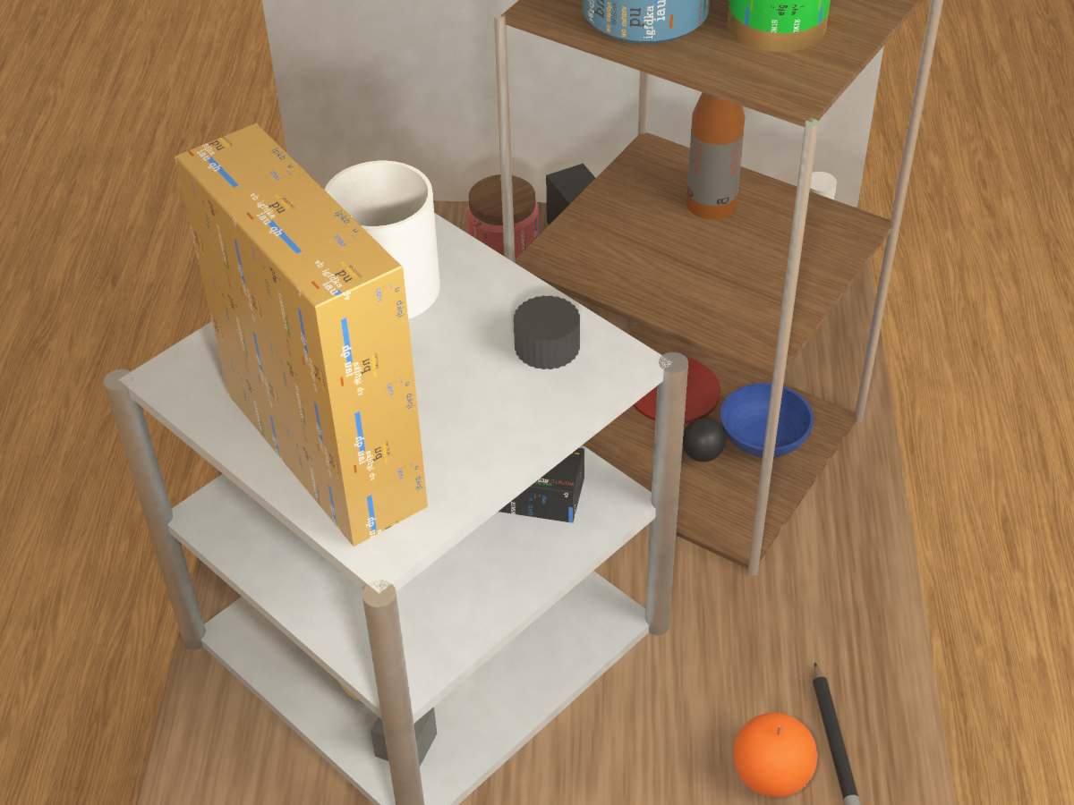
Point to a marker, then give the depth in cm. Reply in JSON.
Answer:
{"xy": [835, 739], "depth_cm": 122.4}

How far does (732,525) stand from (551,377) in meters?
0.361

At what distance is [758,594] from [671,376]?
0.321 metres

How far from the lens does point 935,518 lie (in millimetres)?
2363

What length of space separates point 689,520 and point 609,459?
0.100 m

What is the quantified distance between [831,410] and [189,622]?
2.034ft

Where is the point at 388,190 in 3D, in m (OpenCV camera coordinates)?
(-0.107, -0.153, 1.135)

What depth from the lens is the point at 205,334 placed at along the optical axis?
1.124m

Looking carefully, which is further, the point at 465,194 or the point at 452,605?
the point at 465,194

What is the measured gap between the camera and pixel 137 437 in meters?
1.123

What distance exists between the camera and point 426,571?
3.805 ft

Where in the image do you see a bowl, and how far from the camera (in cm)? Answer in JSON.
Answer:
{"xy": [753, 415], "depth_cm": 146.9}

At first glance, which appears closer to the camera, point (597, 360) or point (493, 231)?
point (597, 360)

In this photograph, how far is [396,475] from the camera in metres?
0.968

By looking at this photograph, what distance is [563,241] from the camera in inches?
51.13

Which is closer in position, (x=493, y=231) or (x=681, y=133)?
(x=493, y=231)

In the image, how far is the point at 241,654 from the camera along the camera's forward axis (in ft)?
4.237

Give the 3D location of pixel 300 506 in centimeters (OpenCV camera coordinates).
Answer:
(-15.2, 6.7, 101.0)

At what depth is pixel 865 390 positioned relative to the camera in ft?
4.744
